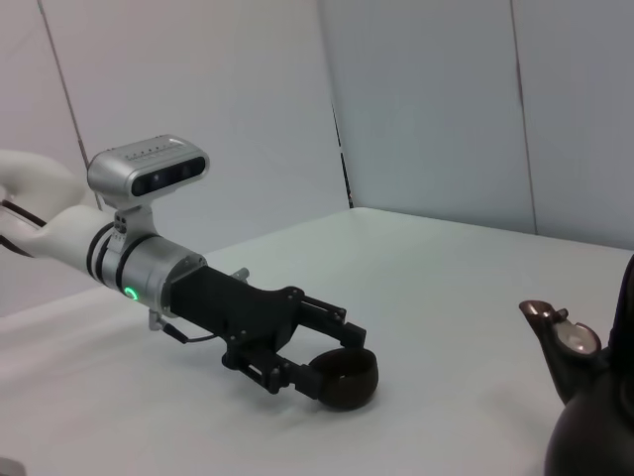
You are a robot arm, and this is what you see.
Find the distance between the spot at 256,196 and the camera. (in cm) 94.5
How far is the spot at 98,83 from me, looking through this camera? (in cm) 80.8
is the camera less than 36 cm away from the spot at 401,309 no
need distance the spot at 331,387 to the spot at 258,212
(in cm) 56.6
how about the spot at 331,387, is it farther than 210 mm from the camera yes
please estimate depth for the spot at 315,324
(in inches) 18.1
